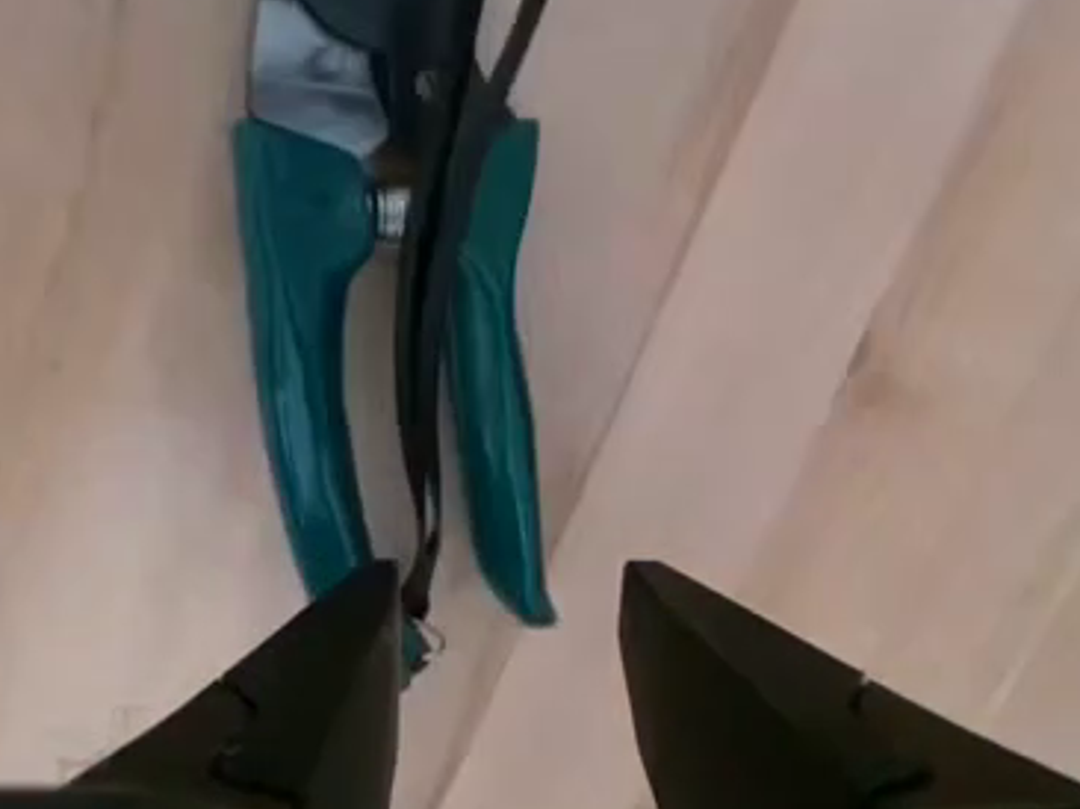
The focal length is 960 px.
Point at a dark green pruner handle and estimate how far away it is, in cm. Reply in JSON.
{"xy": [485, 338], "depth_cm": 15.9}
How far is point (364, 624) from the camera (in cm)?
8.7
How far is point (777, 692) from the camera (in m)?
0.072
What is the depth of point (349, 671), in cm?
7.7
